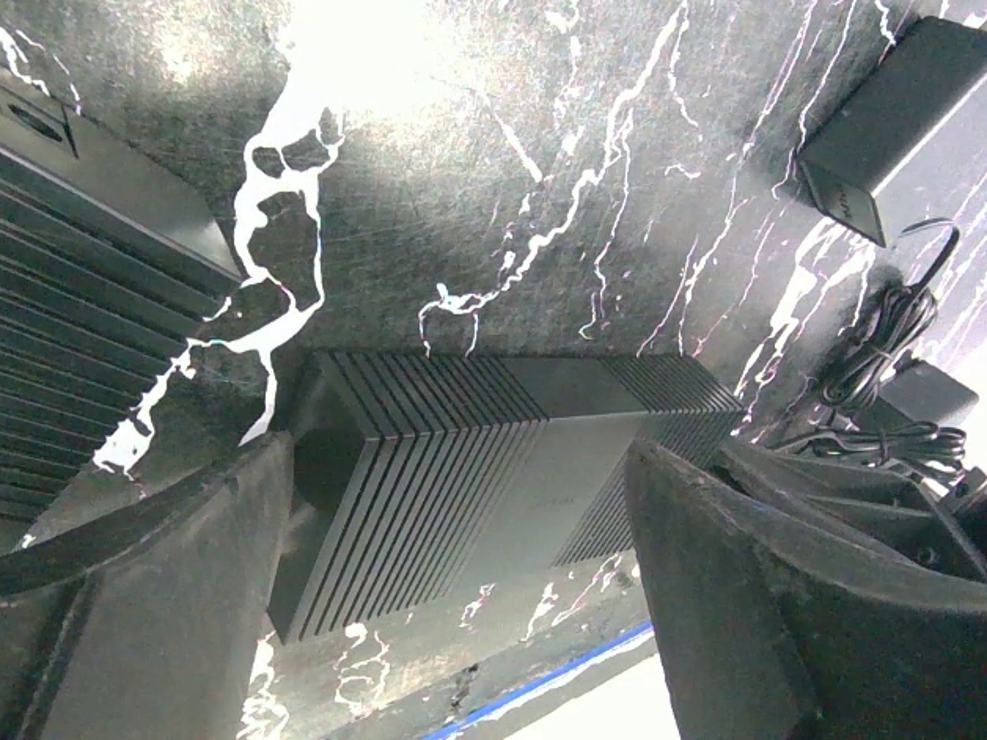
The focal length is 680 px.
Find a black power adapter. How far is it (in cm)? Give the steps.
Pixel: (874, 183)
Endpoints: (877, 69), (972, 153)
Apparent size = sqrt((972 - 877)^2 + (153 - 69)^2) = 127 px
Actual size: about 3.5 cm
Distance = focal length * actual size / apparent size = 680 * 3.5 / 127 = 18.7 cm
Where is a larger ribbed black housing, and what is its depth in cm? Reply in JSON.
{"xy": [22, 264], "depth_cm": 7.7}
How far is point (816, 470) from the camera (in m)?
0.25
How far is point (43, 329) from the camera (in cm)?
8.3
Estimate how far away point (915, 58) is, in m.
0.18
